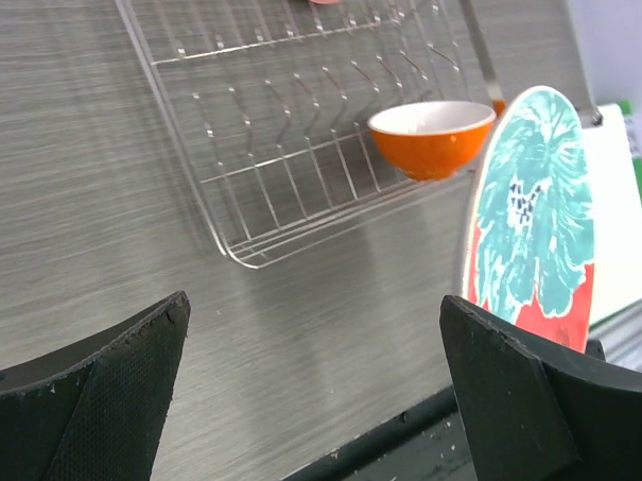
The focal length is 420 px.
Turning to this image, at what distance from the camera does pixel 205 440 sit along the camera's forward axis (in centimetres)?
37.2

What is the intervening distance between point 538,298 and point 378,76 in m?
0.320

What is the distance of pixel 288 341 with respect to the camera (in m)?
0.411

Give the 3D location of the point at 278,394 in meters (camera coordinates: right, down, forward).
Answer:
(-0.041, 0.150, 0.403)

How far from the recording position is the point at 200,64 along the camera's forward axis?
1.300ft

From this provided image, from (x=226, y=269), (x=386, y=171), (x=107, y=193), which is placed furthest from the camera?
(x=386, y=171)

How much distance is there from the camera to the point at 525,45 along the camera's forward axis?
587 mm

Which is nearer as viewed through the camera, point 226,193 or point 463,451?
point 226,193

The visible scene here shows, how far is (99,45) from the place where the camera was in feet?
1.187

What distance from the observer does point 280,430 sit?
40.1 centimetres

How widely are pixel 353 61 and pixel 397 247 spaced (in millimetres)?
215

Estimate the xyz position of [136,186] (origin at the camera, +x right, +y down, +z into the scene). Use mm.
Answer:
(-161, -47, 365)

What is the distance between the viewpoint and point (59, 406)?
0.240ft

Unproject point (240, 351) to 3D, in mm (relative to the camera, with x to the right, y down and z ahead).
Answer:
(-76, 105, 391)

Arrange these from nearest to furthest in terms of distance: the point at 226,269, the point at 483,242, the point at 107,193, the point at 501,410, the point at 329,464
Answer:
the point at 501,410 < the point at 483,242 < the point at 107,193 < the point at 226,269 < the point at 329,464

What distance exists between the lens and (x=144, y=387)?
109 millimetres

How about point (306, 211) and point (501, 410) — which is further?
point (306, 211)

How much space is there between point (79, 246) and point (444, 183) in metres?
0.393

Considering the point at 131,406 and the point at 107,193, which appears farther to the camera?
the point at 107,193

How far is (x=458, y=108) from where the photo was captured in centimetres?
42.3

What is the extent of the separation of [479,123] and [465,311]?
0.285m

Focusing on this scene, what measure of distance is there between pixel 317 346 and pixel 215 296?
11.5cm

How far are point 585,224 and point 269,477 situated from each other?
35.1 centimetres
